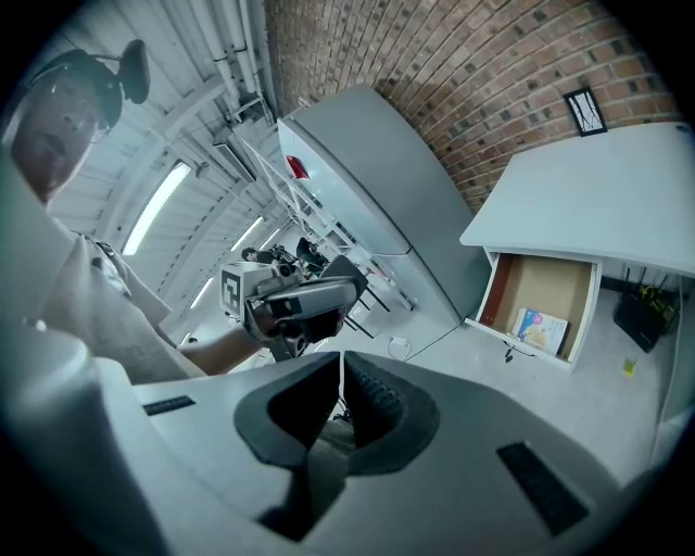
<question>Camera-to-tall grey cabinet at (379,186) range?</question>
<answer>68.5 cm</answer>
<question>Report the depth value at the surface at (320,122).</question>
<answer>58.3 cm</answer>
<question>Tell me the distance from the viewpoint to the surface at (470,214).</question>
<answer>83.3 cm</answer>
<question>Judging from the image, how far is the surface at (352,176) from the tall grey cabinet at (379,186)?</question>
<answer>13.0 cm</answer>
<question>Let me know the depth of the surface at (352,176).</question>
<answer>65.6 cm</answer>
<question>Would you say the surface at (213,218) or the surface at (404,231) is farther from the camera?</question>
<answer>the surface at (213,218)</answer>
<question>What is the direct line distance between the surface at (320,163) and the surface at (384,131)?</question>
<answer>37.2 cm</answer>
